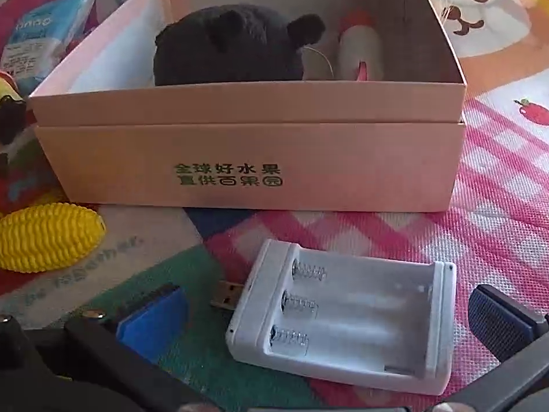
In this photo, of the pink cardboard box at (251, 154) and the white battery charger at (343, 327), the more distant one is the pink cardboard box.
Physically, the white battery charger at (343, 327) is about 0.075 meters in length.
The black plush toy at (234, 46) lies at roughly 0.201 meters from the camera.
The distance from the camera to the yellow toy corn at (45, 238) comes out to 0.165 meters.
